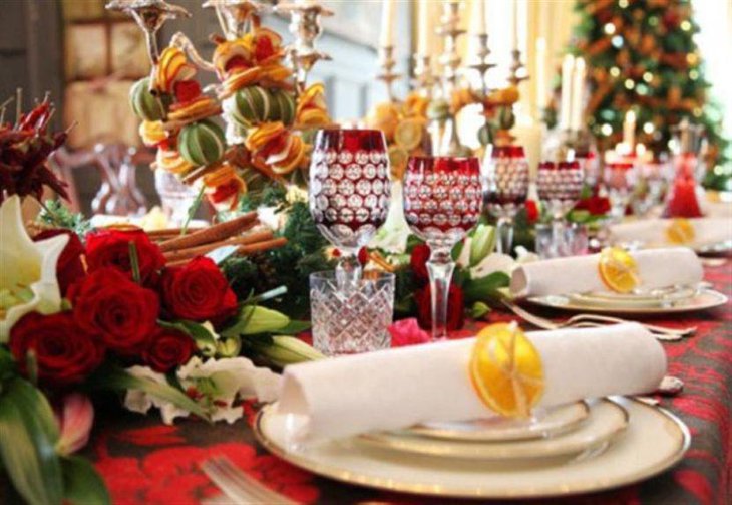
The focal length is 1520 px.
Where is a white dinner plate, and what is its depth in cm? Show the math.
Position in the image: (515, 450)
Edge pixels: (359, 440), (626, 426)
Apparent size = sqrt((626 - 359)^2 + (440 - 426)^2) = 267 px
True size ≈ 18.0 cm
Depth = focal length * true size / apparent size = 1520 * 18.0 / 267 = 102.5 cm
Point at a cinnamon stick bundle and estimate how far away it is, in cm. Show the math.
Position in the image: (239, 251)
Edge pixels: (167, 263), (286, 241)
Apparent size = sqrt((286 - 167)^2 + (263 - 241)^2) = 121 px
True size ≈ 11.0 cm
Depth = focal length * true size / apparent size = 1520 * 11.0 / 121 = 138.2 cm
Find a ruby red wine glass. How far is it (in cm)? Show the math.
Position in the image: (442, 217)
Edge pixels: (438, 337), (442, 157)
Apparent size = sqrt((442 - 438)^2 + (337 - 157)^2) = 180 px
True size ≈ 16.3 cm
Depth = focal length * true size / apparent size = 1520 * 16.3 / 180 = 137.6 cm
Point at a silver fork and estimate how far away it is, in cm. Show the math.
Position in the image: (594, 320)
Edge pixels: (503, 304), (692, 332)
Apparent size = sqrt((692 - 503)^2 + (332 - 304)^2) = 191 px
True size ≈ 19.6 cm
Depth = focal length * true size / apparent size = 1520 * 19.6 / 191 = 156.0 cm
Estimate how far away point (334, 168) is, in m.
1.350
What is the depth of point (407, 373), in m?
1.061
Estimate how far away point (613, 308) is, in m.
1.630
